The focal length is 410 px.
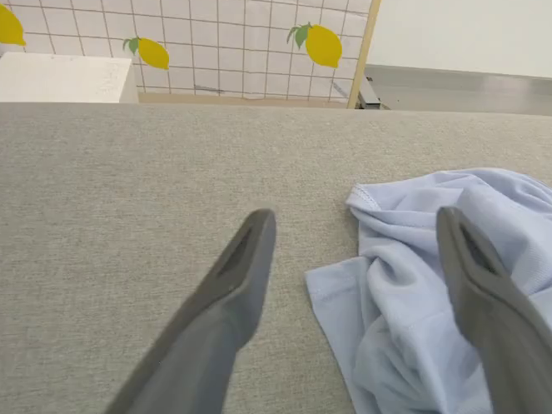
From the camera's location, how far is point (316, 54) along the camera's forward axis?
2.818ft

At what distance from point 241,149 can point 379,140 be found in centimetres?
12.8

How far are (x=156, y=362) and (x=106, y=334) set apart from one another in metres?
0.164

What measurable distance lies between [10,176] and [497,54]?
1237 mm

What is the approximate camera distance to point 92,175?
0.298m

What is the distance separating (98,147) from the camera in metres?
0.321

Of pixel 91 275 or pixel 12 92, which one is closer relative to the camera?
pixel 91 275

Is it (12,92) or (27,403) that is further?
(12,92)

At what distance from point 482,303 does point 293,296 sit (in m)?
0.170

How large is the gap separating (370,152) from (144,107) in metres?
0.203

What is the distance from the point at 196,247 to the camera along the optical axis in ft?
0.847

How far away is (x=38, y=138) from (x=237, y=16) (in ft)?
1.883

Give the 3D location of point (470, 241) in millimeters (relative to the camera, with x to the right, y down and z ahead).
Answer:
(45, 8, 89)

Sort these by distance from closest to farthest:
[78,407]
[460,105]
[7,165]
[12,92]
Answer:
[78,407], [7,165], [12,92], [460,105]

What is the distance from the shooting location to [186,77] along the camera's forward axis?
34.60 inches

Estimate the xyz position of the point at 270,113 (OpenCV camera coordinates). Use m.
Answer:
(-0.005, -0.090, 0.392)

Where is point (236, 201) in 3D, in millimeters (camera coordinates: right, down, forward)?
(-27, -5, 289)

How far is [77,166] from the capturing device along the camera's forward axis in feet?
0.994

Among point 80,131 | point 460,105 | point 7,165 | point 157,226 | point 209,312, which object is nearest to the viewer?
point 209,312

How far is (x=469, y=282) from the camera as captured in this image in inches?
3.09

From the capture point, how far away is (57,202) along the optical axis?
0.276 metres

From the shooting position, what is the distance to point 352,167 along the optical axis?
13.04 inches
